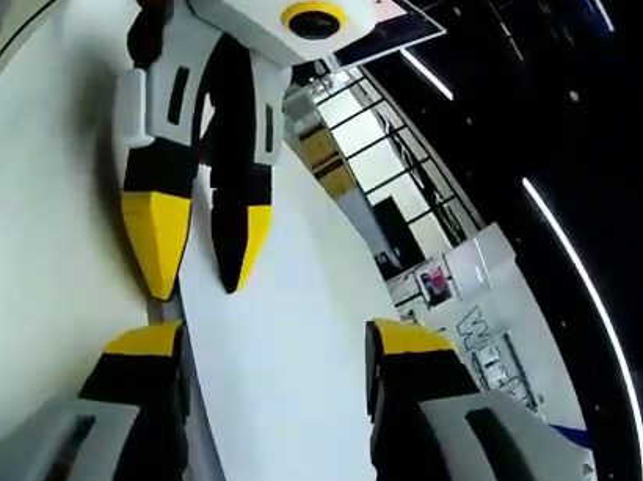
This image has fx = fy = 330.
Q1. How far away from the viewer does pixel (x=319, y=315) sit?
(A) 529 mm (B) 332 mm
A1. B

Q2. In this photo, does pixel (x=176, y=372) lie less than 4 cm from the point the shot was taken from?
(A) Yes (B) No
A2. B

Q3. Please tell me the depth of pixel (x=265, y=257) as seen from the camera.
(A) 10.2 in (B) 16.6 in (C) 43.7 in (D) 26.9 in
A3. A

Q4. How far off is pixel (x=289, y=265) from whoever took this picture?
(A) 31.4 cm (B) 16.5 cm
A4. A

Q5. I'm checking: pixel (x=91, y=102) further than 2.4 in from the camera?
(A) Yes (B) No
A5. A

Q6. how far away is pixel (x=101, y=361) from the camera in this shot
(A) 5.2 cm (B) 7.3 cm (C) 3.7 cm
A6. B

